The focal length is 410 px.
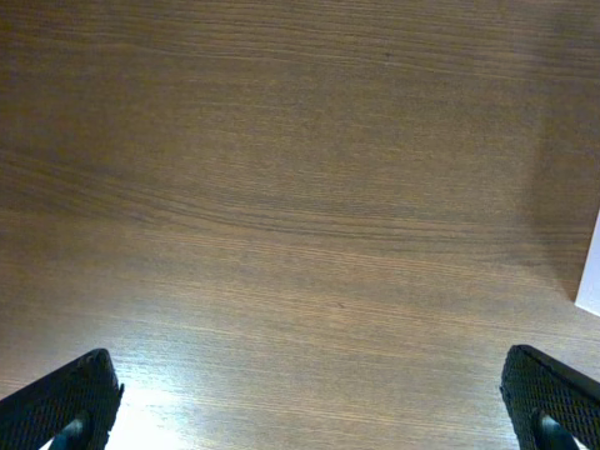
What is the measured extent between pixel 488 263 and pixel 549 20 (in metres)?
0.228

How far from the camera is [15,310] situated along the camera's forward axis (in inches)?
17.63

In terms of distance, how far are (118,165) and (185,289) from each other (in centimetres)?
14.4

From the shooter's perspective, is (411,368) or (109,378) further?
(411,368)

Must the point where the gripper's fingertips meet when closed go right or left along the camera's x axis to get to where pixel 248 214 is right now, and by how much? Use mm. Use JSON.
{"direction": "left", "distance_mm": 54}

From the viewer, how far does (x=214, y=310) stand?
41.6cm

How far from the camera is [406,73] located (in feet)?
1.234

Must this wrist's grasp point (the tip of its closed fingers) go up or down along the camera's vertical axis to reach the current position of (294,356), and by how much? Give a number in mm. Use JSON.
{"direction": "down", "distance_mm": 98}

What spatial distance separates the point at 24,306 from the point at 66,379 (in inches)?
17.69

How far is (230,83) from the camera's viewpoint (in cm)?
40.0

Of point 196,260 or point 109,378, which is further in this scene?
point 196,260

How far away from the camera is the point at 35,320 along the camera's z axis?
0.445 meters

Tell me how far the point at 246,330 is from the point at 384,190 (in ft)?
0.641

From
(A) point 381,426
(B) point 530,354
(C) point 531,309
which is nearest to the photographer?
(B) point 530,354

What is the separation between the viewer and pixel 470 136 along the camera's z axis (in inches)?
14.62

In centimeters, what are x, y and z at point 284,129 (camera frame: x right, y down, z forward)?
(-1.5, -9.3, 39.5)

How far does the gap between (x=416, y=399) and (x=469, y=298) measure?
0.112 metres

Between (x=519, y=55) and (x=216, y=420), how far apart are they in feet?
1.518

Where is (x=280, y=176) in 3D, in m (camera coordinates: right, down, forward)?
(-0.018, -0.047, 0.399)

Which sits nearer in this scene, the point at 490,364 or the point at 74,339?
the point at 490,364

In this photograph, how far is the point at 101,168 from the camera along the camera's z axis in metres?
0.424

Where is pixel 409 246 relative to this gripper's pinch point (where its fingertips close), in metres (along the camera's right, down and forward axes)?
(0.102, -0.013, 0.290)

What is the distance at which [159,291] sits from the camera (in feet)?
1.388

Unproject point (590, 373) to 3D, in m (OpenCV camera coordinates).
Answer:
(0.274, 0.139, 0.367)

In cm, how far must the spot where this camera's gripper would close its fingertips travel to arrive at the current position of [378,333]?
31.6

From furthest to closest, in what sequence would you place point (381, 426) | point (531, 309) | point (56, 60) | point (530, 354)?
point (56, 60)
point (381, 426)
point (531, 309)
point (530, 354)

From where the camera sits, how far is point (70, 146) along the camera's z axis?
16.84 inches
